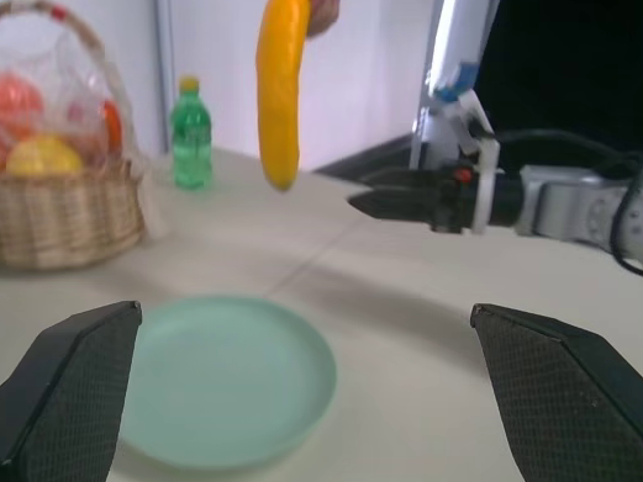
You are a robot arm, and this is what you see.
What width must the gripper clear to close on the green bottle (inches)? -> around 2.1 in
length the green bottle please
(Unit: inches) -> around 6.1 in
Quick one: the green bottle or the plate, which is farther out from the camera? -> the green bottle
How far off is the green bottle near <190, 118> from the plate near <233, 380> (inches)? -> around 16.7 in
